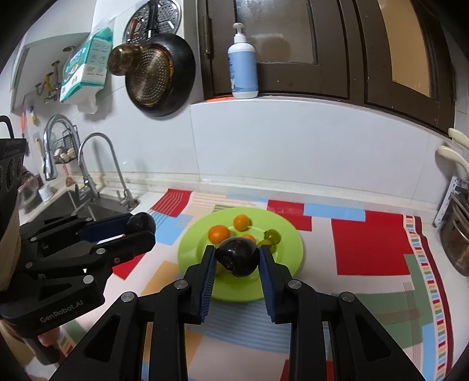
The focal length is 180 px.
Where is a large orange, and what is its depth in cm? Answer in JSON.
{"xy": [219, 233], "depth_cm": 31.4}
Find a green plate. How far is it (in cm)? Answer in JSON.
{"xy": [228, 287], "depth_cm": 24.5}
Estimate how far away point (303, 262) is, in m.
0.286
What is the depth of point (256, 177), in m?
0.429
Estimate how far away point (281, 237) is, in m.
0.324
